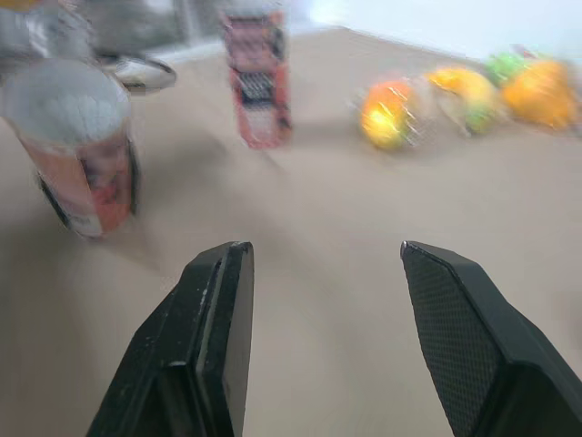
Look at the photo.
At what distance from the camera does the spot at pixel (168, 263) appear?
11.2 inches
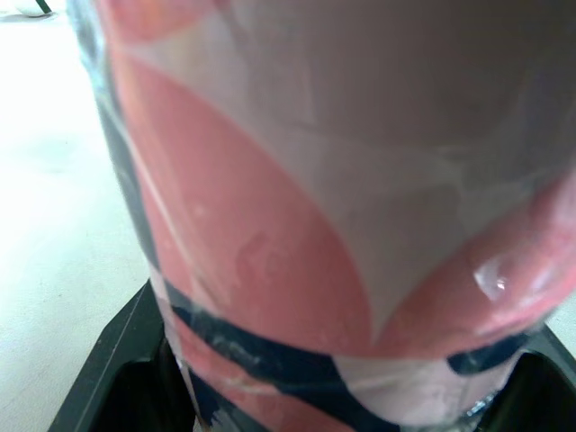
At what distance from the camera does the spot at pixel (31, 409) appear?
3.0 inches
